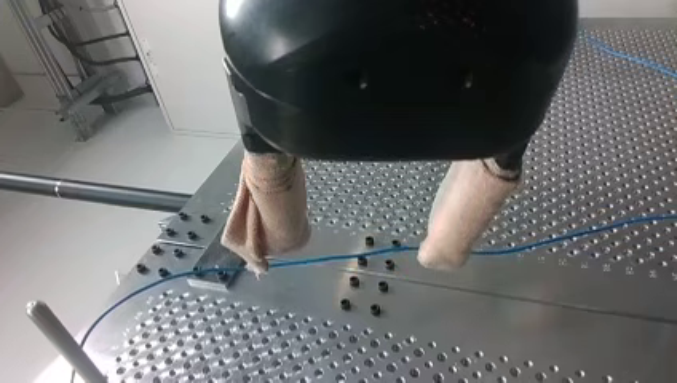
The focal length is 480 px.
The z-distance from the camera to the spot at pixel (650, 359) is 0.40 metres.
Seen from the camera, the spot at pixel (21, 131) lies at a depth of 2.31 metres.
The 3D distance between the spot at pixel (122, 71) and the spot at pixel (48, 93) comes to 0.57 metres.
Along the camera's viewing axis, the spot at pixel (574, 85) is 0.75 metres out.
